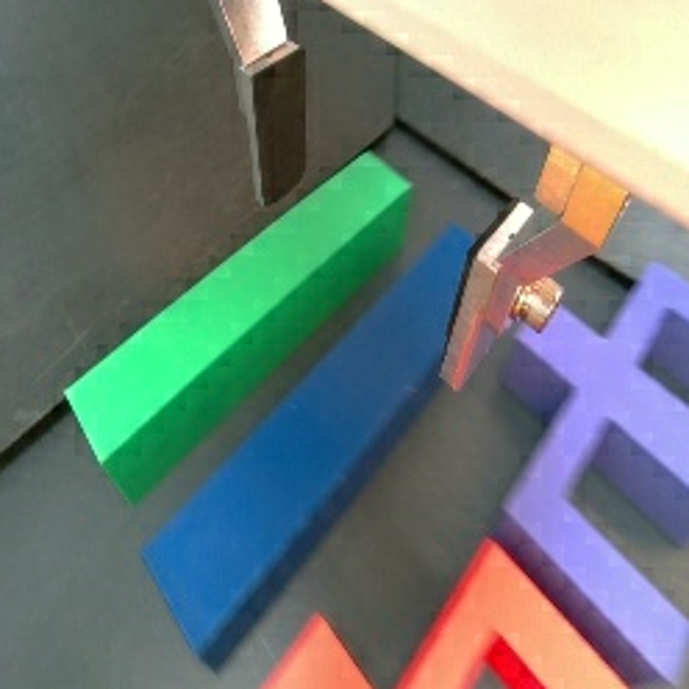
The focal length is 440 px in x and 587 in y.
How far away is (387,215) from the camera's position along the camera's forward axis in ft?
0.852

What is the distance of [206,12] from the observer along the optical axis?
25.7cm

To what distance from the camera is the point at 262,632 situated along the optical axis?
18.2 centimetres

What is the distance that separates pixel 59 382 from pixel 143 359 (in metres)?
0.056

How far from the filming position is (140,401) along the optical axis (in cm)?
19.0

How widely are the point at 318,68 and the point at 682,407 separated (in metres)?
0.260

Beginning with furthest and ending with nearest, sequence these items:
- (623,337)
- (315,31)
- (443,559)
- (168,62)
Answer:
(315,31)
(168,62)
(623,337)
(443,559)

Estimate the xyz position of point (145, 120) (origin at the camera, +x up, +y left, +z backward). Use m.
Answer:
(0.094, 0.111, -0.240)

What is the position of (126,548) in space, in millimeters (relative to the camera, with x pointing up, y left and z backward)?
(-71, 100, -196)

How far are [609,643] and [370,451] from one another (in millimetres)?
106

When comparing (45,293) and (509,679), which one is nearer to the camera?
(509,679)

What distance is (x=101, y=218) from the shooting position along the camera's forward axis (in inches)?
8.96

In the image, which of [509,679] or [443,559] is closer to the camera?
[509,679]

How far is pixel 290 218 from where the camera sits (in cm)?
24.8

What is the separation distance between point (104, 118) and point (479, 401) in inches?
9.12

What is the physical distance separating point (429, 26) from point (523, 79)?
1.6 centimetres

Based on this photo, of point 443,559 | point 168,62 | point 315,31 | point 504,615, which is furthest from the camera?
point 315,31

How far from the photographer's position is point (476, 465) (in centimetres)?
22.0

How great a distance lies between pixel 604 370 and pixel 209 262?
0.715ft

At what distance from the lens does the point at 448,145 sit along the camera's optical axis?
1.086 feet

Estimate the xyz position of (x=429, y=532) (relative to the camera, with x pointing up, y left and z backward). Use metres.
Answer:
(-0.066, -0.040, -0.204)

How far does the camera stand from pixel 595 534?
0.175 metres

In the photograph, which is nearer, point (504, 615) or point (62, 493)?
point (504, 615)
